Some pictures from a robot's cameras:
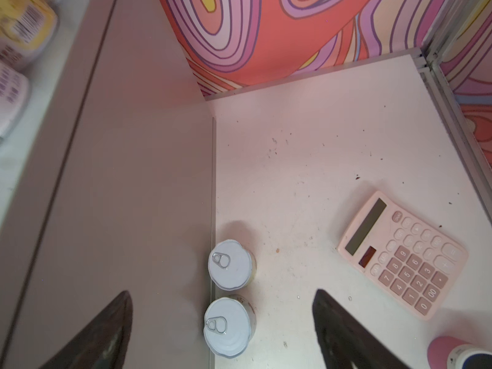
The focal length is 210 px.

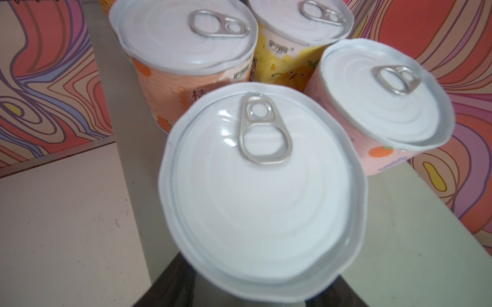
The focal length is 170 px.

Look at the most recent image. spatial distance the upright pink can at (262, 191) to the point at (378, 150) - 6.5 cm
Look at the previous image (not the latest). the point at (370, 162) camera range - 43.0 cm
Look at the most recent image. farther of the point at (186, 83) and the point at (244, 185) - the point at (186, 83)
